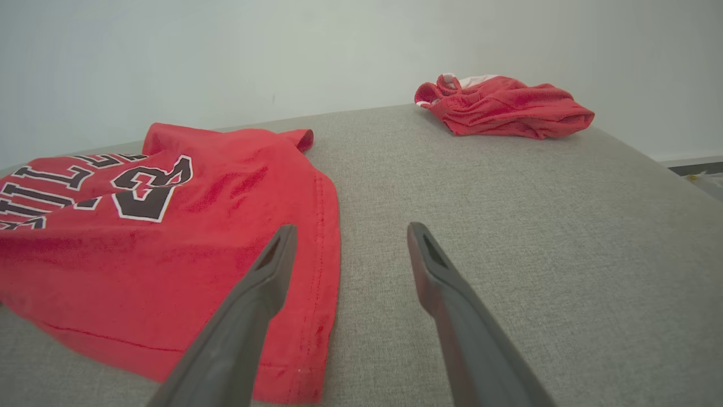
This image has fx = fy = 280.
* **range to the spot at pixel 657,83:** 0.619 meters
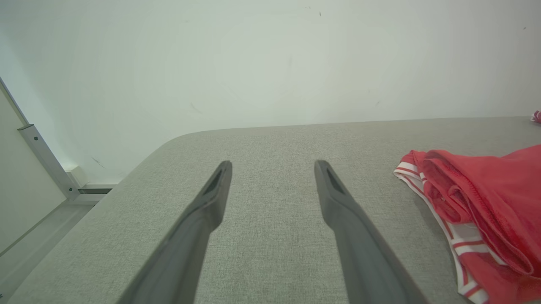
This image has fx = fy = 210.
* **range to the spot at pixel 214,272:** 0.208 meters
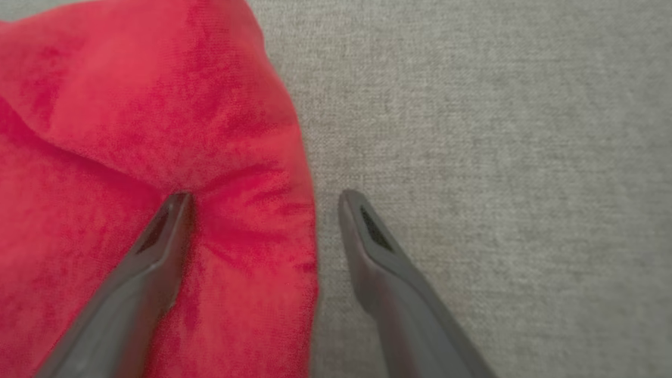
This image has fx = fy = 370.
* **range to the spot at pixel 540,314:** 0.087 meters
